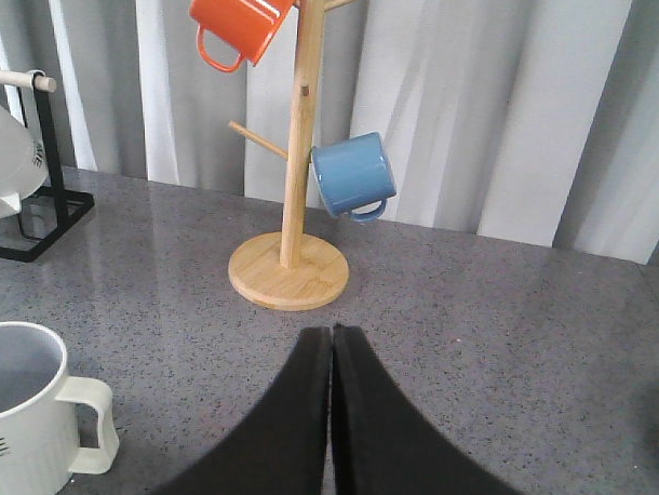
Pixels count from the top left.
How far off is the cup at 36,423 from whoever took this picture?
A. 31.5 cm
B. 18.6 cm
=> A
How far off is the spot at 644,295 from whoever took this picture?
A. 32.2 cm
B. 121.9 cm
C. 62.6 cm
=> C
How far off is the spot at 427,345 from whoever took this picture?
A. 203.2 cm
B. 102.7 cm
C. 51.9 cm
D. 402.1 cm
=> C
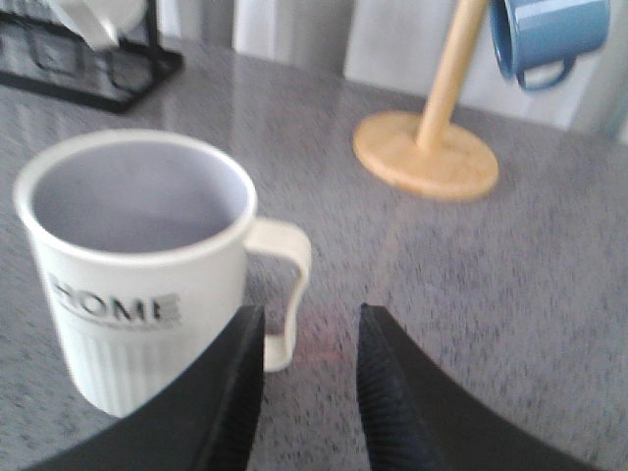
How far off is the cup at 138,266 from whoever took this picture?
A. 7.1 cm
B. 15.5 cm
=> B
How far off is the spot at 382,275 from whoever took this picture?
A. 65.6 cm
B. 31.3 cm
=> B
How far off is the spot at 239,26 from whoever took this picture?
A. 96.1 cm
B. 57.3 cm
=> B
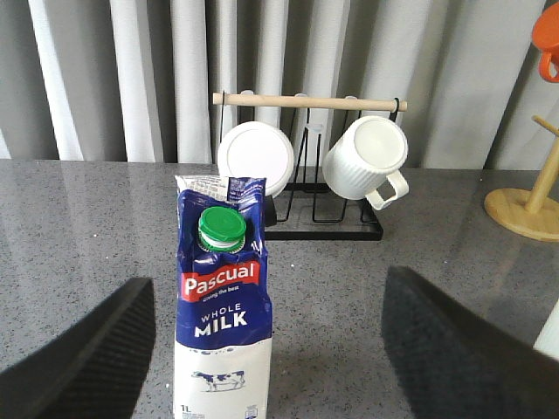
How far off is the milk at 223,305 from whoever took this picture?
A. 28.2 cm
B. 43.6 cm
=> A
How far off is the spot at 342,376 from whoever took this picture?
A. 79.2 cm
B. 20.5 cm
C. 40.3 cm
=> C
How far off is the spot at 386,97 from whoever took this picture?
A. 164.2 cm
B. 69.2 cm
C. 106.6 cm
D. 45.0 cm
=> B
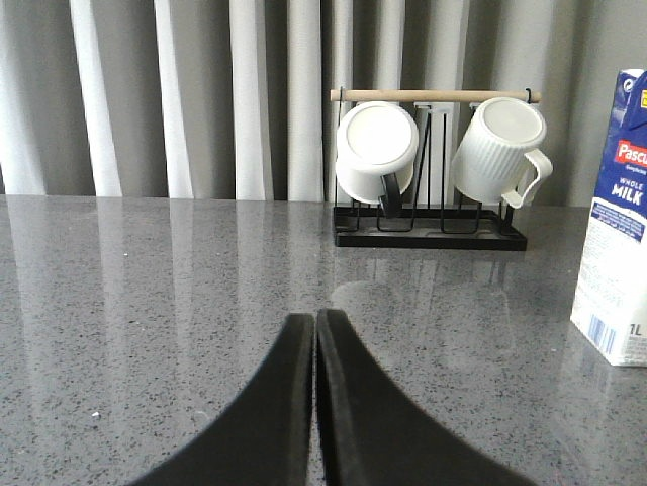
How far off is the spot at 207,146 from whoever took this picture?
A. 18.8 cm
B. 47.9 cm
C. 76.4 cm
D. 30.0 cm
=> C
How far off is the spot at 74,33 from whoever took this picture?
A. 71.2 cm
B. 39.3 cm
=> A
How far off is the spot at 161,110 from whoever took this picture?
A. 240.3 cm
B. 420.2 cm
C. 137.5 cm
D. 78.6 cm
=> D
